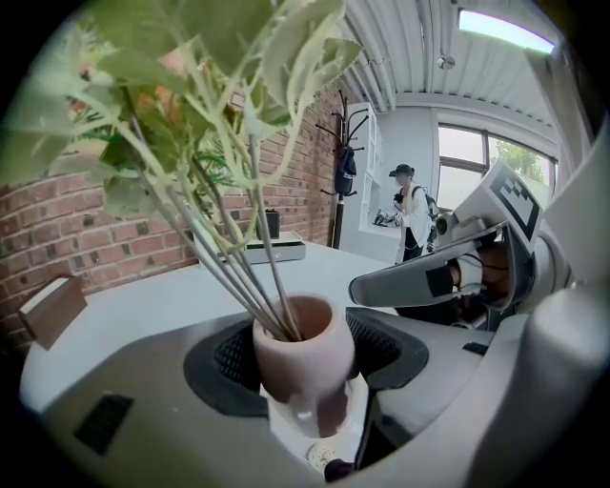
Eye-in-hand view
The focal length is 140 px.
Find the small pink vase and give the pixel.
(303, 358)
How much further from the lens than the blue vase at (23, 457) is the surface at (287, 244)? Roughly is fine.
Not in the image.
